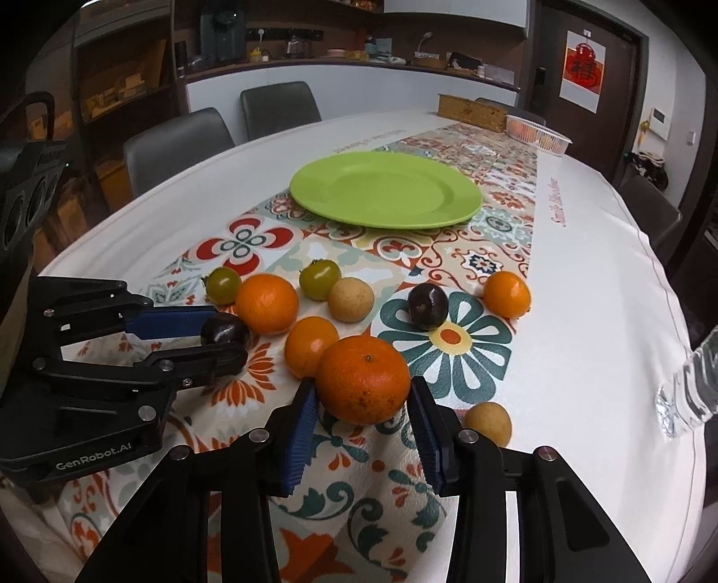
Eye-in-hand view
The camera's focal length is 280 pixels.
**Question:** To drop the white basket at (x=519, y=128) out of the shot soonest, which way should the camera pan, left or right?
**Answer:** left

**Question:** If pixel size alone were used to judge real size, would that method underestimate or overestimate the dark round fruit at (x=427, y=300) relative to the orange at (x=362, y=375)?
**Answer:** underestimate

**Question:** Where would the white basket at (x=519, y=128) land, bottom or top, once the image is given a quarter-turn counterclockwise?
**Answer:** top

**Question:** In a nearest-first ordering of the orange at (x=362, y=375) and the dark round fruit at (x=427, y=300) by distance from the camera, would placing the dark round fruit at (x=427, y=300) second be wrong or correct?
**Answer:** correct

